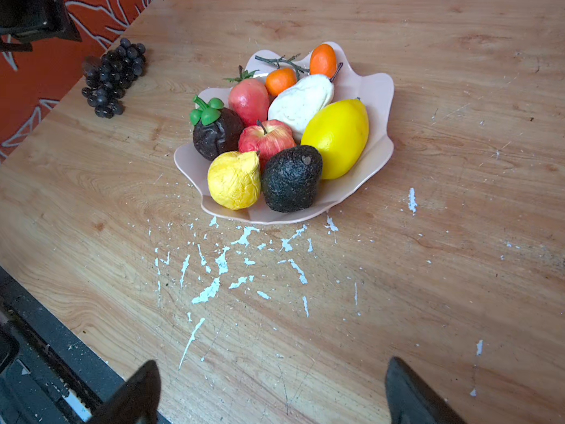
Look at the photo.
1. Can you tell how far the surface at [286, 375] is from the camera?
[A] 25 cm
[B] 5 cm
[C] 55 cm
[D] 12 cm
[A] 25 cm
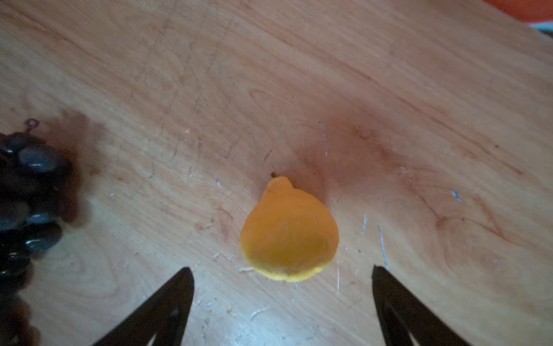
2. Can you tell how far the surface at [258, 198] is from the camera?
[A] 8 cm
[B] 15 cm
[B] 15 cm
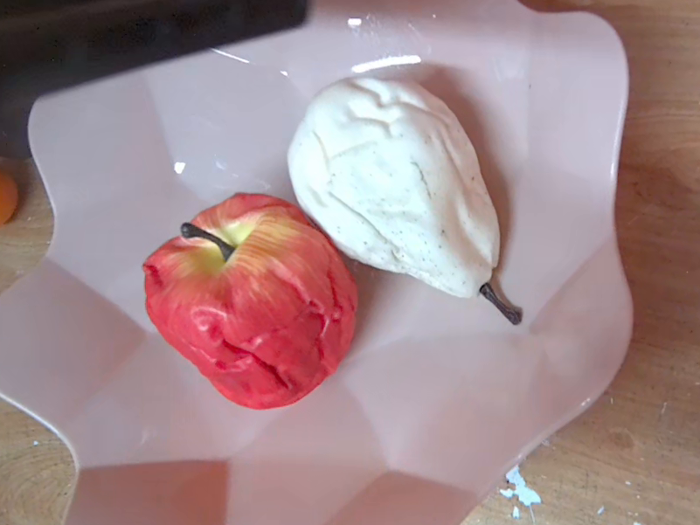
3. Can you tell how far the surface at [122, 368] is from the camera?
[A] 27 cm
[B] 19 cm
[C] 38 cm
[A] 27 cm
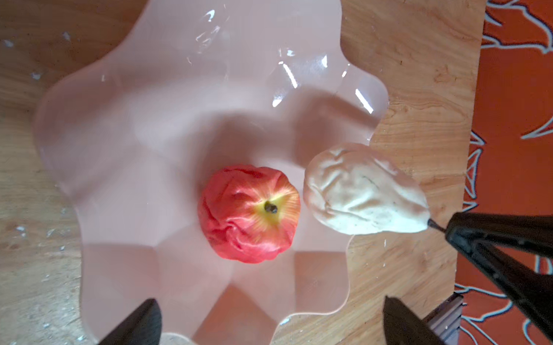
4. Can you tell how far the surface at [389, 26] is from the camera?
[A] 16 cm
[B] 33 cm
[B] 33 cm
